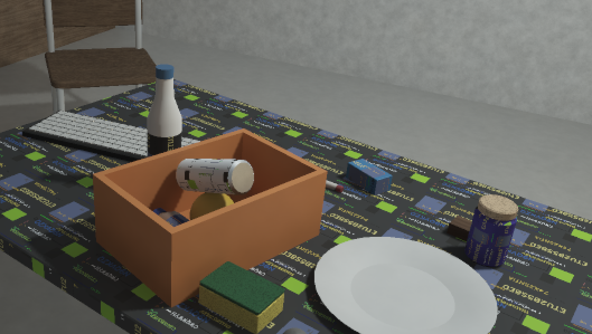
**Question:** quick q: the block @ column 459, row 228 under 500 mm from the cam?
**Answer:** no

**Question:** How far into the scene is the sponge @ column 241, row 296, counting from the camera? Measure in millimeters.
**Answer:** 836

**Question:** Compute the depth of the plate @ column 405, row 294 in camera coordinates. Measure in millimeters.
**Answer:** 934

